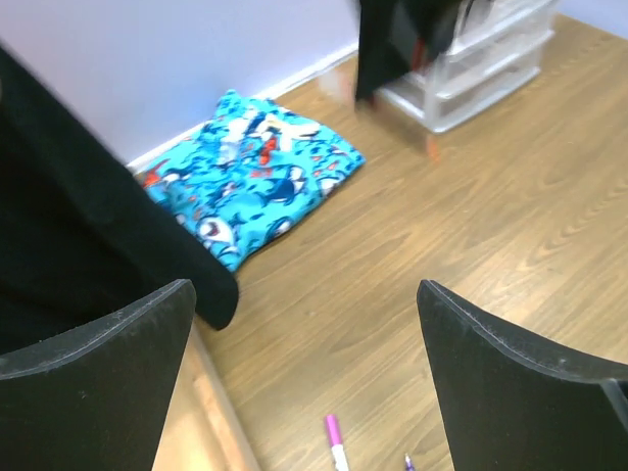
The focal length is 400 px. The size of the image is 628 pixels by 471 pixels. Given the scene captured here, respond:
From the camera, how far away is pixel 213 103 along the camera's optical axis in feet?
2.419

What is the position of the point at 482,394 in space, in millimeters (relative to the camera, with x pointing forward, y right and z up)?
(91, 39, -37)

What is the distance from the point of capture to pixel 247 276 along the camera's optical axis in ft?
1.777

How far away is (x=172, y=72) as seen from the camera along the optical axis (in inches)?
26.00

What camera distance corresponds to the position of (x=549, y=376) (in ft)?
0.208

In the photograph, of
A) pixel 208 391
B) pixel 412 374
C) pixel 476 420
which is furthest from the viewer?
pixel 412 374

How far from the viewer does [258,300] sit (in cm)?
51.9

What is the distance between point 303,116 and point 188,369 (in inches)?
18.31

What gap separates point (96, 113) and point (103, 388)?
665mm

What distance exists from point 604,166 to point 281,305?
49.2cm

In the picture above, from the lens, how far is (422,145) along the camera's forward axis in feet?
2.057

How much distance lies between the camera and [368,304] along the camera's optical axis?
0.492 meters

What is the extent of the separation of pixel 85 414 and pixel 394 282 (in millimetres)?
447

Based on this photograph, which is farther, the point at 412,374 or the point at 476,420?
the point at 412,374

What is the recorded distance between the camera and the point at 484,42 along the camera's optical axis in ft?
1.757

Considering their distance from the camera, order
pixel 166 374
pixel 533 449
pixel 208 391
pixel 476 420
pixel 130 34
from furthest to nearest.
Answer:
1. pixel 130 34
2. pixel 208 391
3. pixel 166 374
4. pixel 476 420
5. pixel 533 449

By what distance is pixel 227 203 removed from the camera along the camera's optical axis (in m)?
0.567

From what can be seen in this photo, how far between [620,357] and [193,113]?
28.38 inches

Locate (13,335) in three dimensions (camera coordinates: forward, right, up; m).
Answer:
(0.374, -0.280, -0.093)

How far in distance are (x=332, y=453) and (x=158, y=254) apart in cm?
27.1

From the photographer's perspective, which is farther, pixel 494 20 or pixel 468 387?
pixel 494 20

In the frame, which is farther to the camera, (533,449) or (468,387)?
(468,387)

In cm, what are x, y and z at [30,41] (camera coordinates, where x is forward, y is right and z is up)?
(53.8, -37.9, 25.9)
